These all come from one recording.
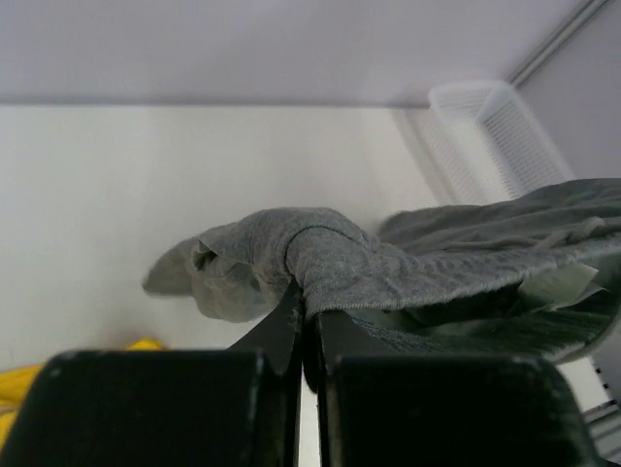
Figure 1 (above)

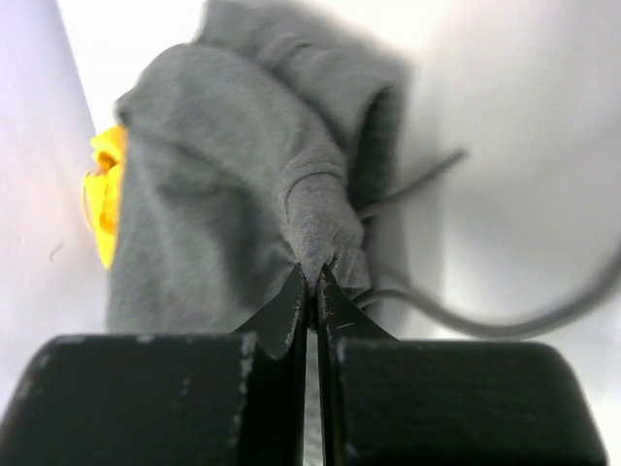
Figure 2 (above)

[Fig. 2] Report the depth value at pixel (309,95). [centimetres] 21.2 centimeters
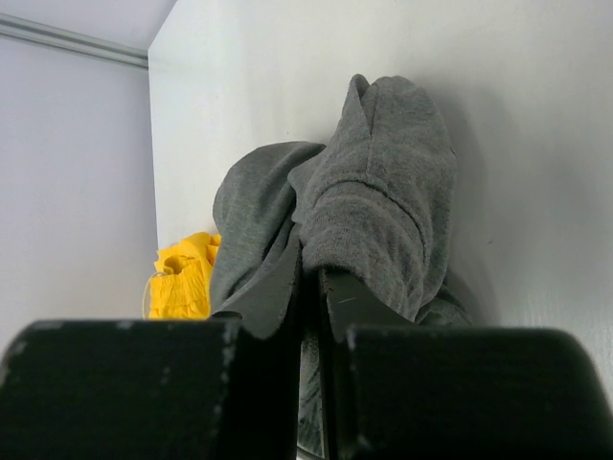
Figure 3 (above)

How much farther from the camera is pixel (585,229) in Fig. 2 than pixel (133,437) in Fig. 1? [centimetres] 11.6 centimeters
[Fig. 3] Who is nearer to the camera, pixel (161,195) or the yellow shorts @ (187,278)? The yellow shorts @ (187,278)
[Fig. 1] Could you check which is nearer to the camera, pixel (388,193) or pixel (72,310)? Pixel (72,310)
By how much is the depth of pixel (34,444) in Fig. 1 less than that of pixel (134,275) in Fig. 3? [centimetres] 75.1 centimeters
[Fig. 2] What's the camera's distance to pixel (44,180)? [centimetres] 66.5 centimeters
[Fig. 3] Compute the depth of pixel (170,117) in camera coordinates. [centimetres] 74.7 centimeters
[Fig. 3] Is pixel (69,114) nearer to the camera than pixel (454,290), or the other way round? Pixel (454,290)
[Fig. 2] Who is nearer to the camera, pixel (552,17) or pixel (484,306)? Pixel (552,17)
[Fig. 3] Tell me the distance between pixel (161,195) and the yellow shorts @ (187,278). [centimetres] 32.8 centimeters
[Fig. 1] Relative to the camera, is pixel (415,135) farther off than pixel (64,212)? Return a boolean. True
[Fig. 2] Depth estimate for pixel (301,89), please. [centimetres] 21.4 centimeters
